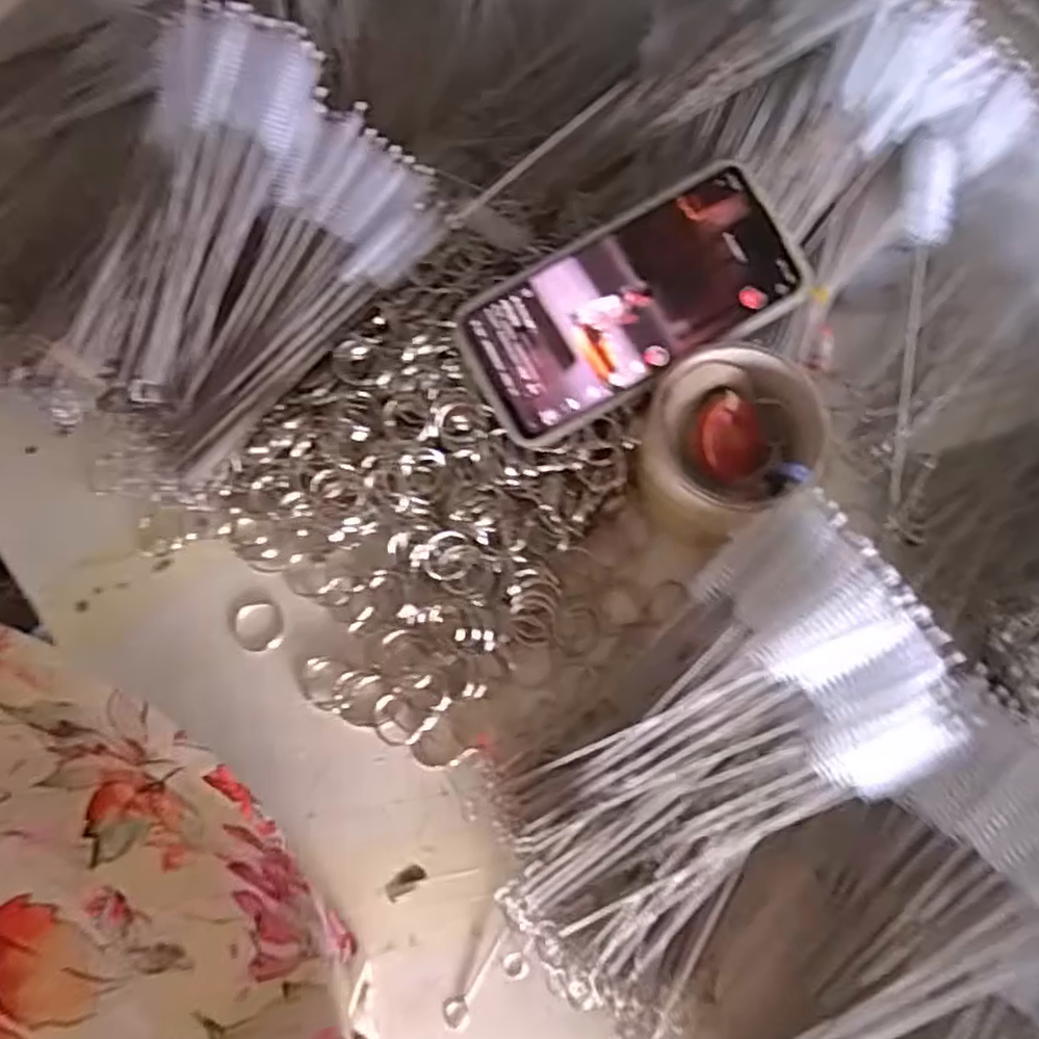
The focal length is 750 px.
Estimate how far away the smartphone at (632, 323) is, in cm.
36.9
